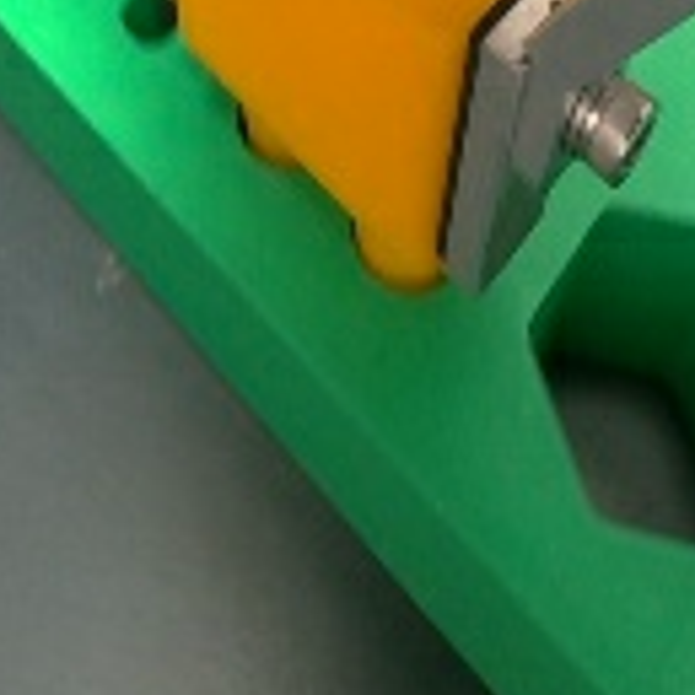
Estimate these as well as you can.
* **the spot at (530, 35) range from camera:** 11 cm
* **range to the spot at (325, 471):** 18 cm
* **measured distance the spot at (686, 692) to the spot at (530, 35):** 8 cm
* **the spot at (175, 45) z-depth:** 18 cm
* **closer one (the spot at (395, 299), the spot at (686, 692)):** The spot at (686, 692)
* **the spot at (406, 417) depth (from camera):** 15 cm
